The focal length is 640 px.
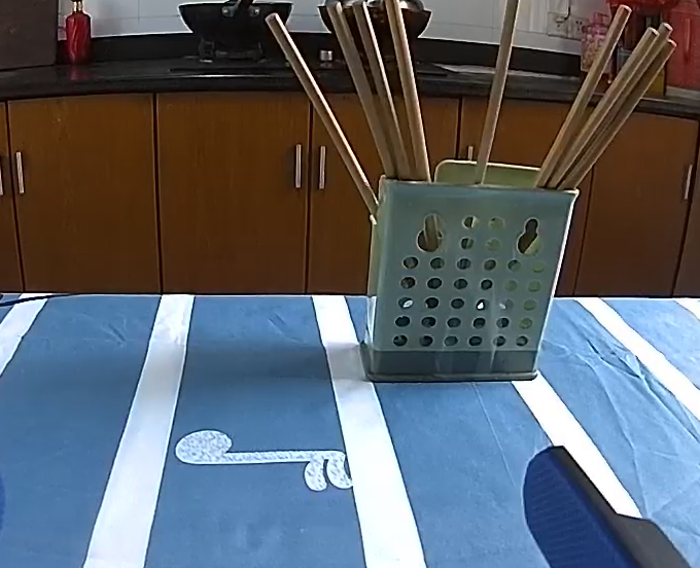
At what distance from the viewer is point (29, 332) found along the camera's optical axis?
46.1 cm

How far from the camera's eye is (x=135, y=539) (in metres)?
0.277

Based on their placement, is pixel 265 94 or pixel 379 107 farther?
pixel 265 94

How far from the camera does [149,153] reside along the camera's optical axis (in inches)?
58.04

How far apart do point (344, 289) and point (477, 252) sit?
1.296 meters

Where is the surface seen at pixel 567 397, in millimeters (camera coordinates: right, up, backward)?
(159, -81, -435)

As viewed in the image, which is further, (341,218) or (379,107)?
(341,218)

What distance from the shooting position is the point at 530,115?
1597mm

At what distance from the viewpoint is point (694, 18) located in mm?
1735

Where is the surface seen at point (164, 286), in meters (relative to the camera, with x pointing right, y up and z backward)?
(-0.488, -0.007, -1.617)

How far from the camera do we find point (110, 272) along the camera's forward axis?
1577 millimetres

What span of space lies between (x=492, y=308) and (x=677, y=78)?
1891mm

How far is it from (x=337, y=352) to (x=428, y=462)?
0.463 ft

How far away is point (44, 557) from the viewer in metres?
0.255

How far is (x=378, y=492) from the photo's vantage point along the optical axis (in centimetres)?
33.2

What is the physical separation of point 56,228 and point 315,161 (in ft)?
2.273

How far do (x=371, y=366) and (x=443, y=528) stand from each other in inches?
6.21

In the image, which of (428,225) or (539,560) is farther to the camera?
(428,225)

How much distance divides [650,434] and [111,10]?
200.8 centimetres

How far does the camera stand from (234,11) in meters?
1.505

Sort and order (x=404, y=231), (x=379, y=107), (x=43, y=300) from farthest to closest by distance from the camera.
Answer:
(x=43, y=300) > (x=404, y=231) > (x=379, y=107)

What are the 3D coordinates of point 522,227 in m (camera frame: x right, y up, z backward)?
(0.115, 0.037, -0.409)

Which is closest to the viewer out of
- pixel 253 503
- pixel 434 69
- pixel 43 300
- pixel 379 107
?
pixel 253 503
